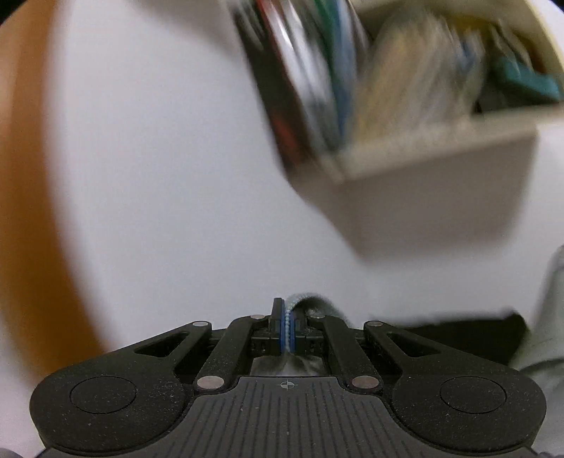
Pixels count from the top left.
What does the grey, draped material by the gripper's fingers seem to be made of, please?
Soft fabric
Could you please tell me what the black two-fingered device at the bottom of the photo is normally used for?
It is normally used for grasping and holding objects.
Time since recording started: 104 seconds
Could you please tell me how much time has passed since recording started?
104 seconds
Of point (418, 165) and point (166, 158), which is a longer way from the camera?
point (418, 165)
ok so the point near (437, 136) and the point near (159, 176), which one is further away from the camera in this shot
point near (437, 136)
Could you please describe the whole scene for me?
A black two-fingered gripper reaches in from the bottom of the view, with grey, cloth-like material near its fingers. Behind it are pale, plain surfaces, and a blurry row of upright items, possibly books or folders, stands on a light ledge near the top. A blurred orange-brown strip runs down the left side.
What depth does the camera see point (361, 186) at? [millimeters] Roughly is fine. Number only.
651
